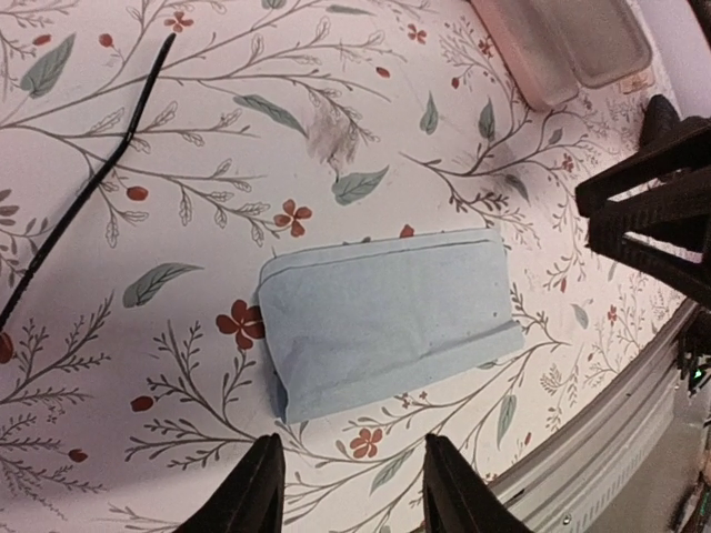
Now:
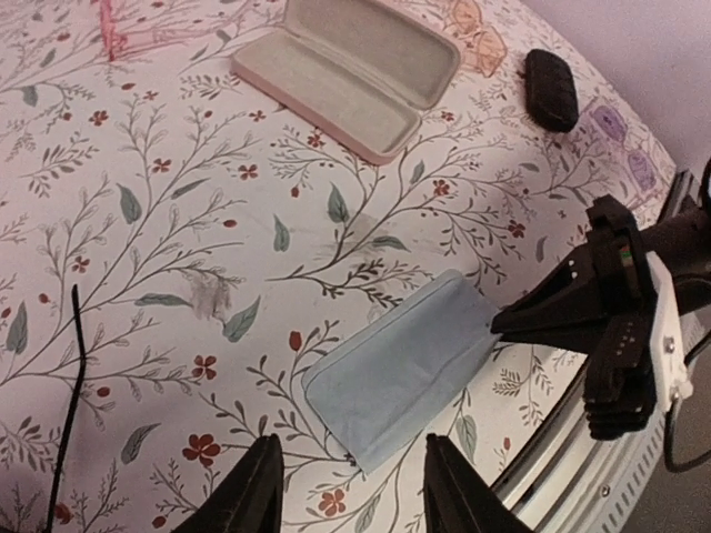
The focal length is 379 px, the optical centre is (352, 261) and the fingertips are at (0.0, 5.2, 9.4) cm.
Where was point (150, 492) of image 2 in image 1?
[146, 358]
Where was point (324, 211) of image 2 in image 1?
[476, 119]
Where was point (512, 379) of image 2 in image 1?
[555, 377]
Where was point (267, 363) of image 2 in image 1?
[367, 247]
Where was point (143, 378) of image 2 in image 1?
[205, 197]
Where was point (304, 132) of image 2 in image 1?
[478, 34]
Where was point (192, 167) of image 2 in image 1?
out of view
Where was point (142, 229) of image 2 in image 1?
[278, 22]
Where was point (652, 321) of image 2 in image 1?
out of view
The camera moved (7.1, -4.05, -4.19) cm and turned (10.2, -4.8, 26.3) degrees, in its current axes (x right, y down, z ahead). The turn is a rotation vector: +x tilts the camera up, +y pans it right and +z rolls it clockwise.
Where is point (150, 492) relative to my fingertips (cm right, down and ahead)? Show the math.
In image 1: (146, 358)
Lens distortion: too large to triangulate
Depth by eye ~ 15.7 cm
Right of the camera ~ -10.8 cm
Down from the camera ~ 12.4 cm
Offset = (right, down, depth) - fingertips = (-10.8, 12.4, 15.7) - (0.0, 5.2, 9.4) = (-10.8, 7.2, 6.3) cm
Between the fingers? no
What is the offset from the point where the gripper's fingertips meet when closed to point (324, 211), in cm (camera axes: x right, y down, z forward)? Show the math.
In image 1: (476, 119)
Lens distortion: large, but it mostly cancels out here
With the camera's turn undone = (476, 119) rotated by (-10.2, 4.8, -26.3) degrees = (443, 143)
Parallax in x = 443 - 324 = 119 px
Pixels from centre = 443 - 352 = 91 px
Depth = (focal length * move right - pixels from centre * move ahead) / parallax = (379 * 7.1 - 91 * (-4.19)) / 119 = (2690.9 - (-381.29)) / 119 = 3072.19 / 119 = 25.8 cm
Right of the camera = (x - centre x) * depth / focal length = (324 - 352) * 25.8 / 379 = -1.9 cm
Down from the camera = (y - centre y) * depth / focal length = (211 - 261) * 25.8 / 379 = -3.4 cm
Offset = (right, down, depth) - fingertips = (-1.9, -3.4, 25.8) - (0.0, 5.2, 9.4) = (-1.9, -8.6, 16.4) cm
Between the fingers? no
